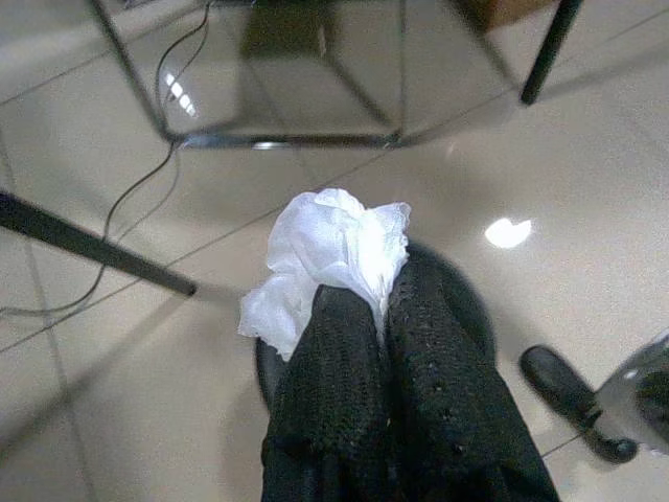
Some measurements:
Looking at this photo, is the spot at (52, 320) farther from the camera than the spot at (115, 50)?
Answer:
yep
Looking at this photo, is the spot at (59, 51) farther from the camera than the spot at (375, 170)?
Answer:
yep
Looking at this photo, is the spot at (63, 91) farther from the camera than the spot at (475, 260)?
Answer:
yep
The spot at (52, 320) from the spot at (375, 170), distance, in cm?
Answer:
62.4cm
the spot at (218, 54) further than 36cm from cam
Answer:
yep
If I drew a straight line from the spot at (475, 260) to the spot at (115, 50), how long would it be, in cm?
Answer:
63.1cm
